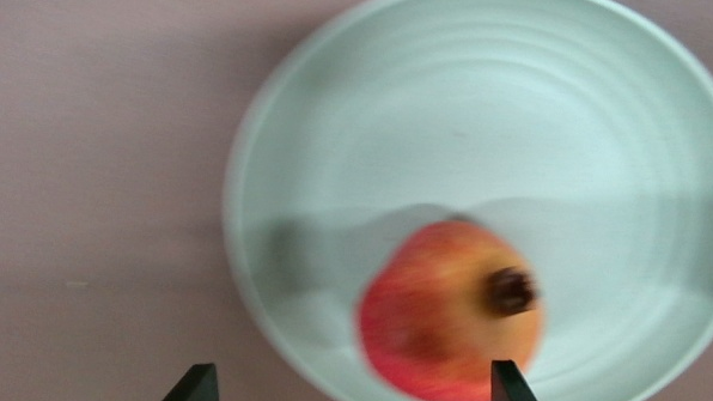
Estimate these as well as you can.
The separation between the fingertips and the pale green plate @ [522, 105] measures 131 mm.
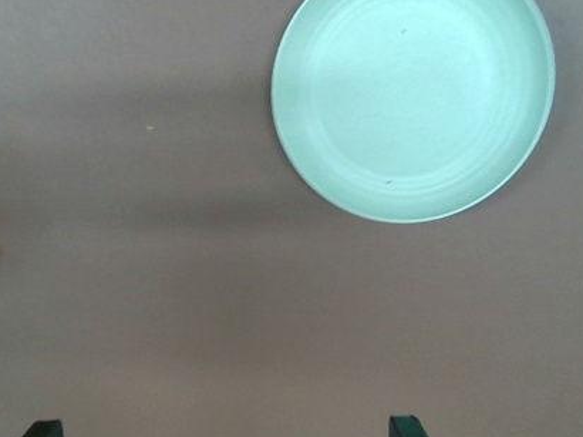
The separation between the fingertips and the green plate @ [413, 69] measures 382 mm.
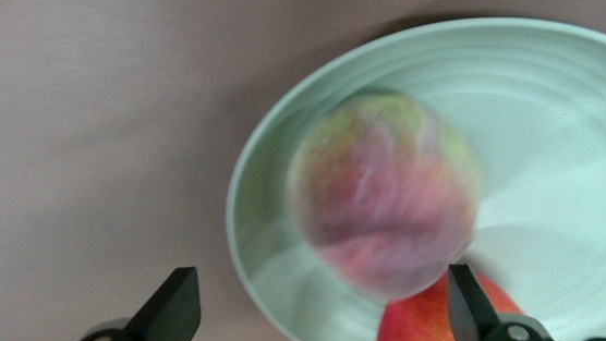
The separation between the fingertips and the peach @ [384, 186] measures 44 mm.
